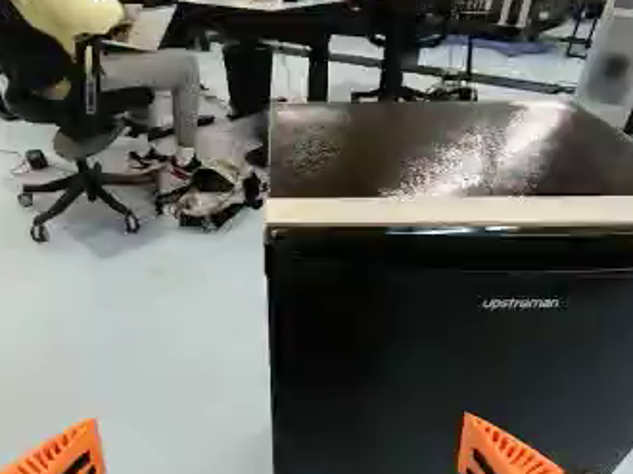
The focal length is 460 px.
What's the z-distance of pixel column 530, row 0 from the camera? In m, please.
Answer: 5.50 m.
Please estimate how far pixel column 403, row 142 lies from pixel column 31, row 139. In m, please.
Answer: 3.11 m.
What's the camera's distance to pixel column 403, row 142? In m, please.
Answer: 0.60 m.
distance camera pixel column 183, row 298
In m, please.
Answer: 1.59 m.
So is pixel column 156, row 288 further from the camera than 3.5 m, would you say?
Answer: Nope.
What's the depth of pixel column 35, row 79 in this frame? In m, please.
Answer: 1.68 m.
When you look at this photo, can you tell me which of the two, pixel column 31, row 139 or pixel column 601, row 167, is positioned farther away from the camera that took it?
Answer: Pixel column 31, row 139.
